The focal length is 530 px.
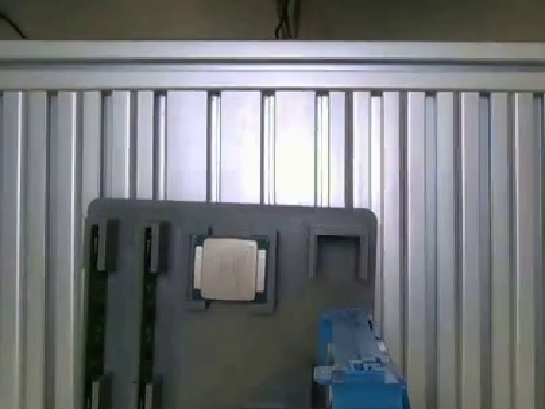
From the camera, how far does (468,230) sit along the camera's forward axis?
0.375 meters

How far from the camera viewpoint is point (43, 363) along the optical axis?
395mm

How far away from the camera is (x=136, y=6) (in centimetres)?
128.0

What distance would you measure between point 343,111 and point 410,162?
6.2 cm

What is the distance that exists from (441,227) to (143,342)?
0.730 ft

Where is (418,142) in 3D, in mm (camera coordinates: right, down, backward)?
(107, -45, -382)

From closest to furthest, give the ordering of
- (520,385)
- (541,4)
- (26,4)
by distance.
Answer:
1. (520,385)
2. (541,4)
3. (26,4)

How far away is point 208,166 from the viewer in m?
0.394

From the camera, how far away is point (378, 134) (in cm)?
38.5

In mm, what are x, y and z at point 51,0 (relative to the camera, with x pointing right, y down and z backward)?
(-510, -474, -1296)

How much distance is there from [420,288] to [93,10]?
116.8 centimetres

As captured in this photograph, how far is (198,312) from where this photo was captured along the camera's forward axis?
379 mm

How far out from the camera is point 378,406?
11.4 cm

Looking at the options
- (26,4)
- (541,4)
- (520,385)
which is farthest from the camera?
(26,4)

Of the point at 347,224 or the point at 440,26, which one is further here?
the point at 440,26

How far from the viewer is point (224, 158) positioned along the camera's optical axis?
0.392m

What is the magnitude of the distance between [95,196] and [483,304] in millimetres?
292

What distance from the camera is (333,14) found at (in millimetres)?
1242

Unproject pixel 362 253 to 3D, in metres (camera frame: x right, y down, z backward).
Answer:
(0.063, 0.034, -0.368)

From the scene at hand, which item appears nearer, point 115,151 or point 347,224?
point 347,224

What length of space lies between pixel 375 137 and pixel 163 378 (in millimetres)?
229

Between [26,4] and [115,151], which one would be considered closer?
[115,151]
